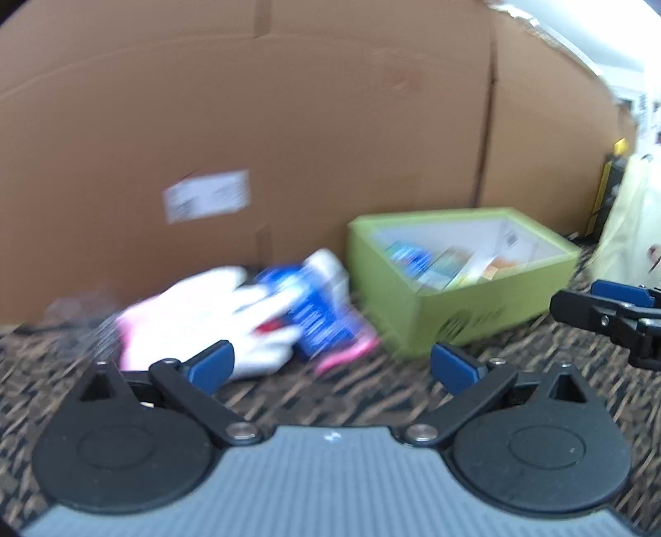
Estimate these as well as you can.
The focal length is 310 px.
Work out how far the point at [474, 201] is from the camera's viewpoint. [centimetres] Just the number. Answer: 45.0
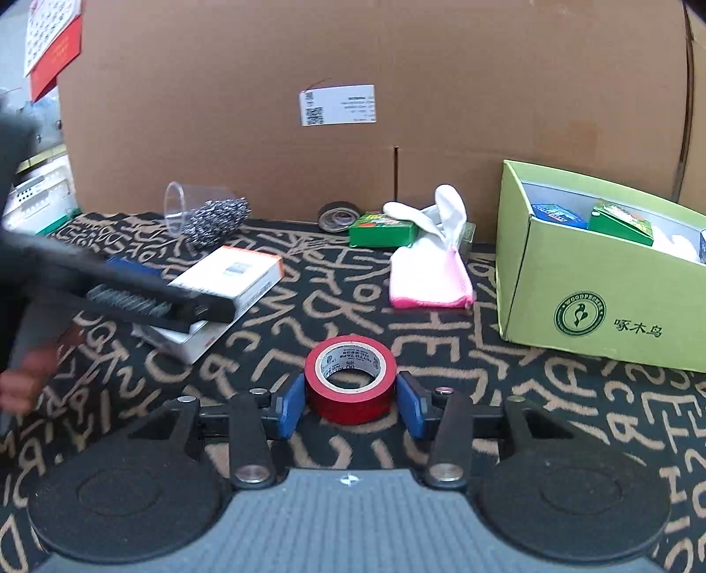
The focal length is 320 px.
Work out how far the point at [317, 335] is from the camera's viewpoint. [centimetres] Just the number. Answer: 20.9
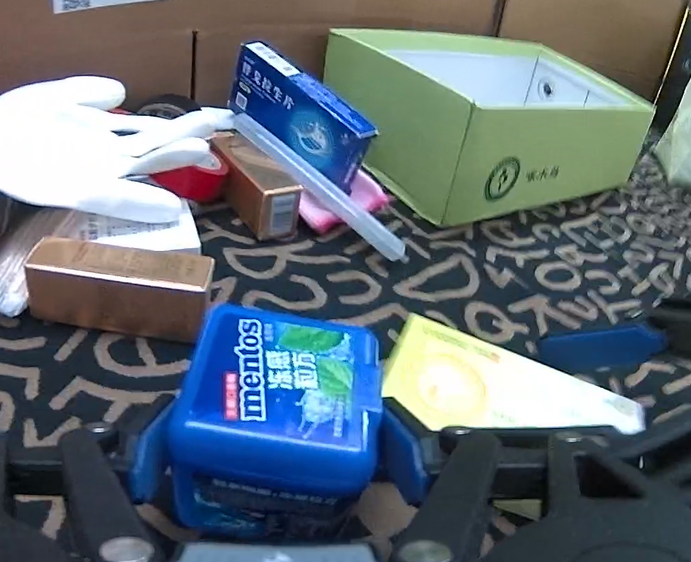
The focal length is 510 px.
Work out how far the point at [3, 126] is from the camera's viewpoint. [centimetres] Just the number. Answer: 21.8
